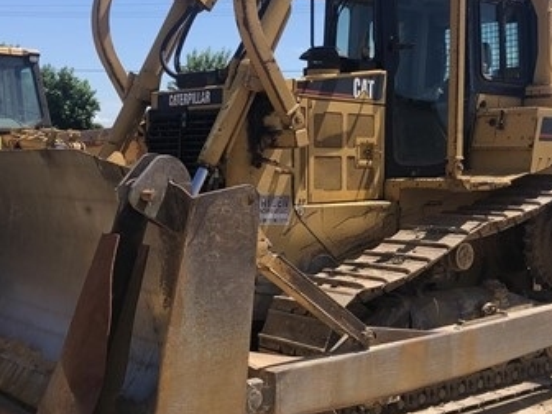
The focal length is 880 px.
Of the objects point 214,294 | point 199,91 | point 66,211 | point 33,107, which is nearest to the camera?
point 214,294

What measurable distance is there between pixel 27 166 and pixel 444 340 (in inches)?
103

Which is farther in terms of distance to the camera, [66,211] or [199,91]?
[199,91]

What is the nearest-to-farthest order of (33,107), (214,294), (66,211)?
(214,294) → (66,211) → (33,107)

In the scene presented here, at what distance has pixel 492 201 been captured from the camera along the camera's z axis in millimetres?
6542

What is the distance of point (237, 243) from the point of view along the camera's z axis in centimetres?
392

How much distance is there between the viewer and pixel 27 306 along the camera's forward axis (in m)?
5.05

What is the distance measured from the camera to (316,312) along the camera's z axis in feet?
15.3

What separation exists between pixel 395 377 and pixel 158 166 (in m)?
1.94

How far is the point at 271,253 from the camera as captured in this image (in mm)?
4348

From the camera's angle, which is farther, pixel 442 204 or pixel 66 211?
pixel 442 204

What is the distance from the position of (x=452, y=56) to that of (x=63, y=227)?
3.02 m

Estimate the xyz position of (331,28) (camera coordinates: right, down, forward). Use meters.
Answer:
(0.43, -1.39, 6.89)

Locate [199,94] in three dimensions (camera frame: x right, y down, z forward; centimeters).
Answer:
(-51, -75, 592)

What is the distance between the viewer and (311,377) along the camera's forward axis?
445cm

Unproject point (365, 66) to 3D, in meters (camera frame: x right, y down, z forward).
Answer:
(0.65, -1.02, 6.42)

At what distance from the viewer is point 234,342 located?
12.9 feet

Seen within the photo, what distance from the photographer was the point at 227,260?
3.89 meters

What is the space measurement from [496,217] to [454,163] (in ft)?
1.59

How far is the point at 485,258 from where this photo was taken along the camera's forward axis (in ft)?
22.2

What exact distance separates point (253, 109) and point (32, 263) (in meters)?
1.66

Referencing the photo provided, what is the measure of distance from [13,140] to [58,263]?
6938 mm
